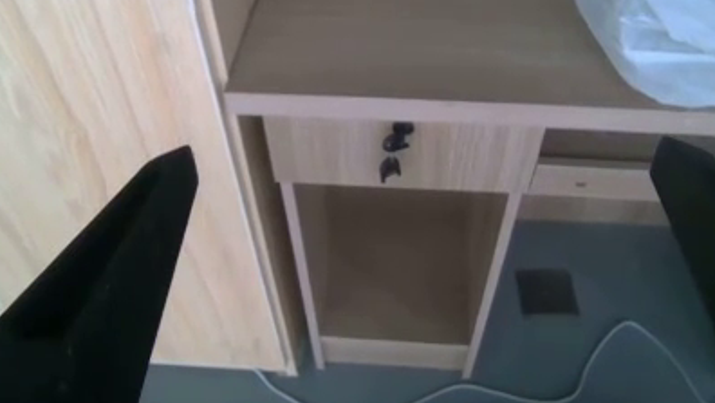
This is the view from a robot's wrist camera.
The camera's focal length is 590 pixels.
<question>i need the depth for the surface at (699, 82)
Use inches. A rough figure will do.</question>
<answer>20 in.</answer>
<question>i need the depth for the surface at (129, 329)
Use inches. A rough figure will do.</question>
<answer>4 in.</answer>
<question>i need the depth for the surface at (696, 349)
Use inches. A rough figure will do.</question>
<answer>44 in.</answer>
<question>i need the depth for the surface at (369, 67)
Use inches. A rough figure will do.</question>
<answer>23 in.</answer>
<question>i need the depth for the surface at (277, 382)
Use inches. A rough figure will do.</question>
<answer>43 in.</answer>
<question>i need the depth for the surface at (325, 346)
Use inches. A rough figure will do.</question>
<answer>41 in.</answer>
